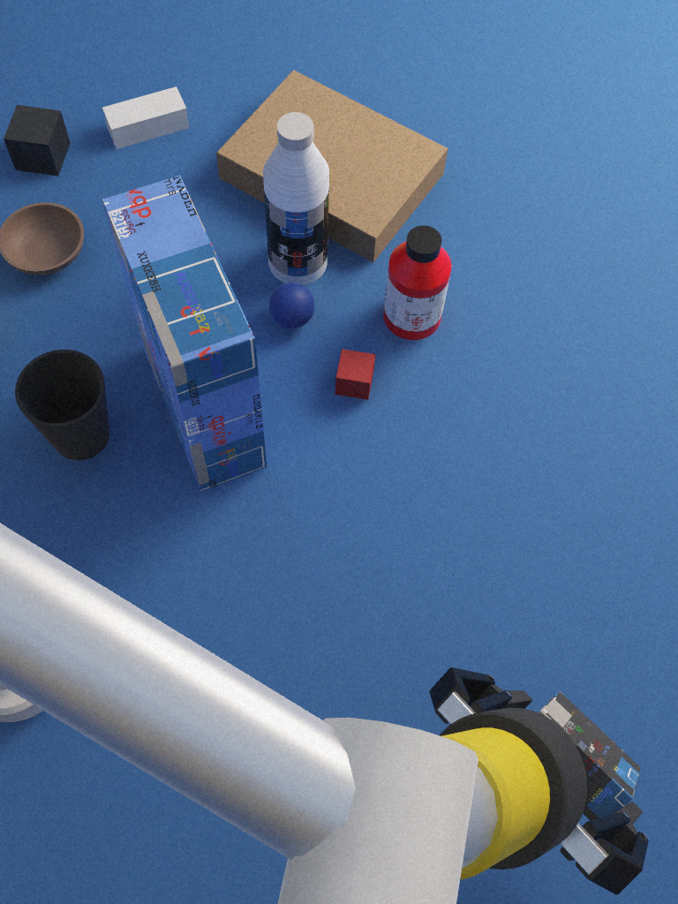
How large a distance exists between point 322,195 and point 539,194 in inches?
10.72

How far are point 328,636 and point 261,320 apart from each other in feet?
1.022

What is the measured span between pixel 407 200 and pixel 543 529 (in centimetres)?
34.6

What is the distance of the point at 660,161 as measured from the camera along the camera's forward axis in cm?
106.7

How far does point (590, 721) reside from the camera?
28.63 inches

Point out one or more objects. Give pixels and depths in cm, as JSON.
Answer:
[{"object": "block", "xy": [146, 117], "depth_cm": 103.9}, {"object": "box", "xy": [191, 329], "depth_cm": 71.3}]

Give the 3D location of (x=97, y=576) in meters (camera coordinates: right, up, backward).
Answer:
(-0.202, -0.104, -0.857)

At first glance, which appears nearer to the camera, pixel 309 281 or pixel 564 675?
pixel 564 675

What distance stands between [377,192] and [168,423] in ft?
0.998

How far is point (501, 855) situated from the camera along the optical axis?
0.460m

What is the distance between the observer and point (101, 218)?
1018mm

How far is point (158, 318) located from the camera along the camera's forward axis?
717 mm

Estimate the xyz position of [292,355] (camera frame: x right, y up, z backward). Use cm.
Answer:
(-4.3, 9.0, -95.4)

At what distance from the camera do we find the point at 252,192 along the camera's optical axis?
1026 millimetres

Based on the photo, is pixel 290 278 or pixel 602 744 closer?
pixel 602 744

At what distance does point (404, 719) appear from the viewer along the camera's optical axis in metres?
0.811

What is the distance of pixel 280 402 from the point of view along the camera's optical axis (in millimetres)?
933

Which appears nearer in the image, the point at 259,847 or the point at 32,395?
the point at 259,847
